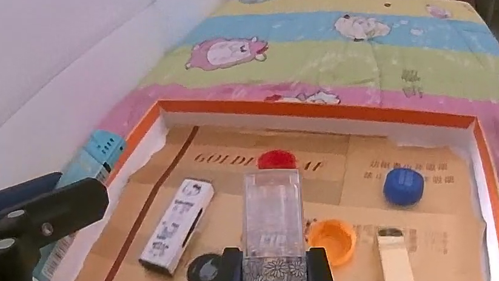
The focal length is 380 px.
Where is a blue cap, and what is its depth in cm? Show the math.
Position in the image: (403, 182)
Edge pixels: (403, 168), (403, 206)
Span in pixels = 206 - 168 = 38 px
Actual span ≈ 2.8 cm
Distance = focal length × actual span / span in pixels = 380 × 2.8 / 38 = 28.0 cm
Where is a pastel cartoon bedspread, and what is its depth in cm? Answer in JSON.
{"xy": [423, 54], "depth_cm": 44.6}
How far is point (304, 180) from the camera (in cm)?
29.3
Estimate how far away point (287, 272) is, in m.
0.107
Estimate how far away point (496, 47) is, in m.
0.459
